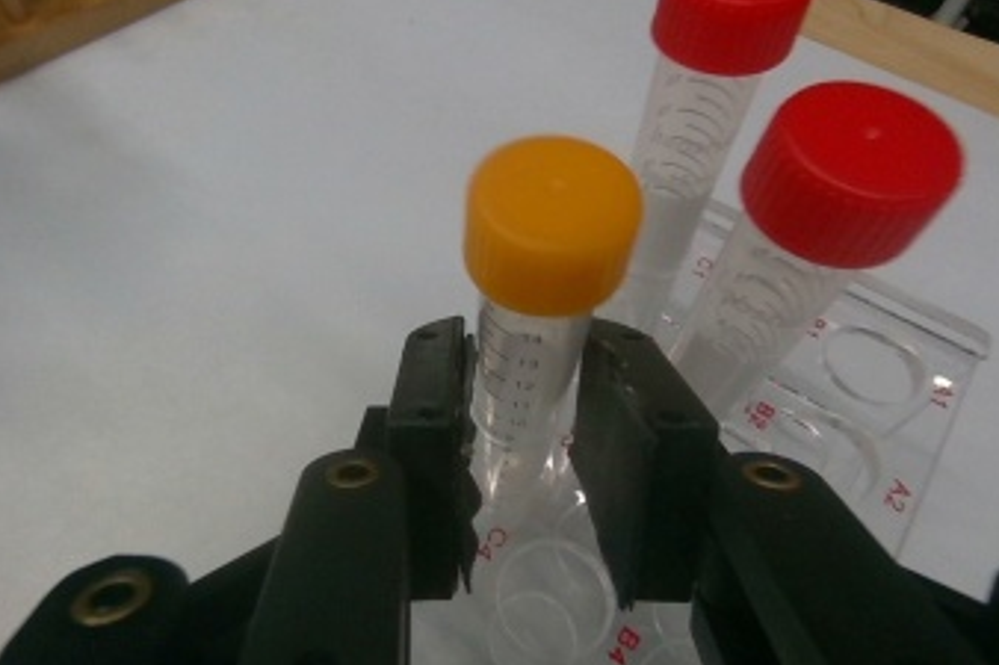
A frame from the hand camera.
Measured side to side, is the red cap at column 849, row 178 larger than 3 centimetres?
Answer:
no
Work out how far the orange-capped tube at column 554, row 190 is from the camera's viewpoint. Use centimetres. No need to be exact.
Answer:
6
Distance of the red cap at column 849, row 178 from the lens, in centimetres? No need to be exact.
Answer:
7
